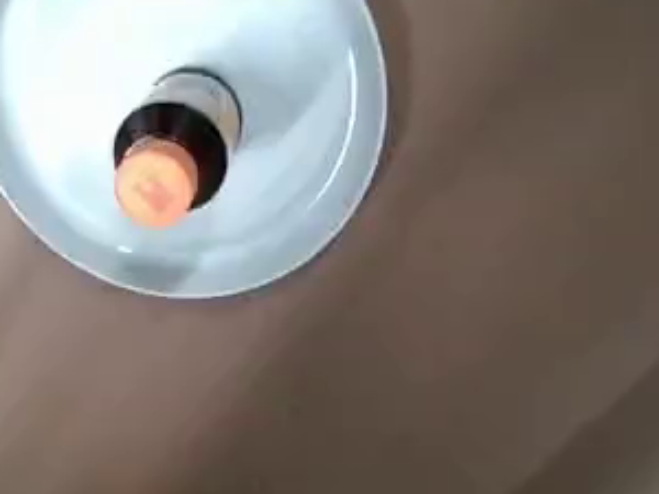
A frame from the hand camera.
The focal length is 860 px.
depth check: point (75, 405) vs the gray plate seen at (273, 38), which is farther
Point (75, 405) is the farther one.
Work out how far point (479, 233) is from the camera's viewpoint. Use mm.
Estimated at 417mm.
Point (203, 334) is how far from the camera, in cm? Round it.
Maybe 44cm.
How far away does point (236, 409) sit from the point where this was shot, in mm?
It's roughly 461mm from the lens.
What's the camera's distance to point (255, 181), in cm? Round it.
That's 40cm.
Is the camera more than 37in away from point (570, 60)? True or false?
False.
